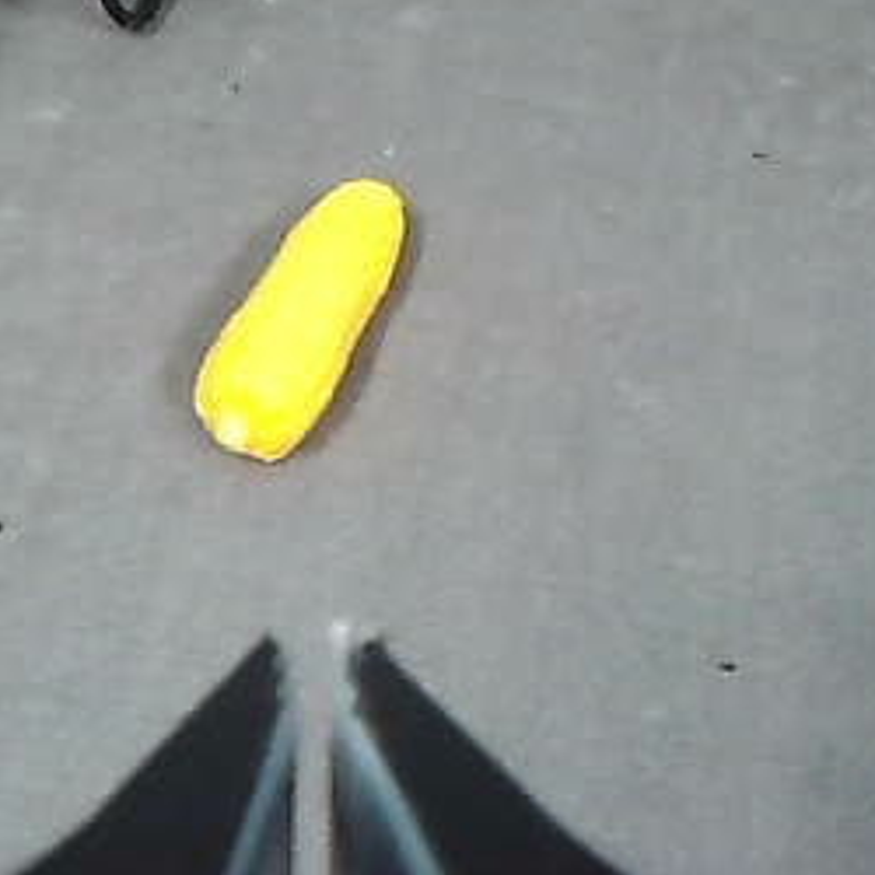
How broad is the yellow fruit located at <278, 358>, in cm?
4.0 cm.

